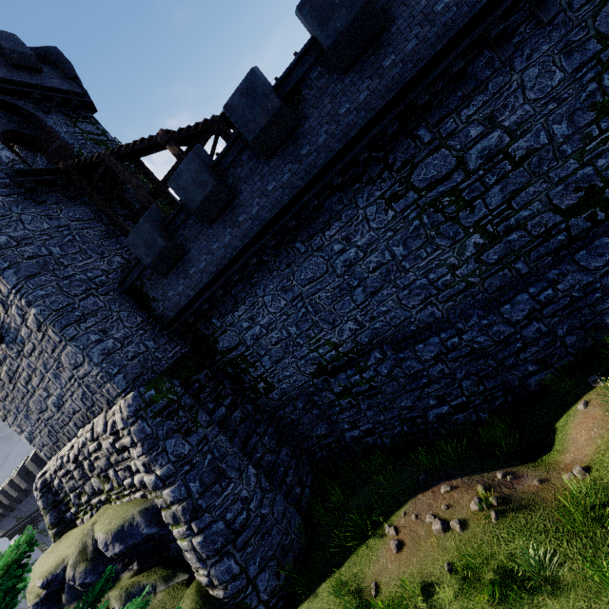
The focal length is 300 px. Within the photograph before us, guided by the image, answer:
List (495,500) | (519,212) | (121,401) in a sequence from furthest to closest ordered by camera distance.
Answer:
1. (121,401)
2. (519,212)
3. (495,500)

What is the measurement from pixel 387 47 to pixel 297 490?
1488cm

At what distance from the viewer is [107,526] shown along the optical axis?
432 inches

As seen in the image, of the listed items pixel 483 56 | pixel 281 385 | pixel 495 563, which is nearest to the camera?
pixel 495 563

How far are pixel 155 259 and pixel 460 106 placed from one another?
10815 mm

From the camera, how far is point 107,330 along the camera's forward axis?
11398 mm

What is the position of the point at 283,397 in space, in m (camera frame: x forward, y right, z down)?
(13.59, -0.96, 4.14)

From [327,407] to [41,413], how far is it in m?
12.7

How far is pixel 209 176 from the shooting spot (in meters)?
9.56

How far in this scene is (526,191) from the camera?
8.64 m

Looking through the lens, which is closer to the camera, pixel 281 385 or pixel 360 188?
pixel 360 188

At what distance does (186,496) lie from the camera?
959 centimetres

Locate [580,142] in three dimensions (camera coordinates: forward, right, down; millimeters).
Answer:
(7969, 7234, -4246)

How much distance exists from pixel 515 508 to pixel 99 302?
14232 mm

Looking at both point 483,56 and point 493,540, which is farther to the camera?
point 483,56

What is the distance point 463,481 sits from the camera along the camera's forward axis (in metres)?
7.85

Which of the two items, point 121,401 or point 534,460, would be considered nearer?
point 534,460

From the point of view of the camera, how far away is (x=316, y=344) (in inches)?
479

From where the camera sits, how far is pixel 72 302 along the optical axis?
36.3 ft

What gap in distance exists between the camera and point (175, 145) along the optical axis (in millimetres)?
11789

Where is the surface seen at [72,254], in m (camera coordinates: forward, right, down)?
(12.03, -9.16, -1.97)

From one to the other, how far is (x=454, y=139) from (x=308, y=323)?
7493 millimetres

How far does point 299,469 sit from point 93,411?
28.4ft
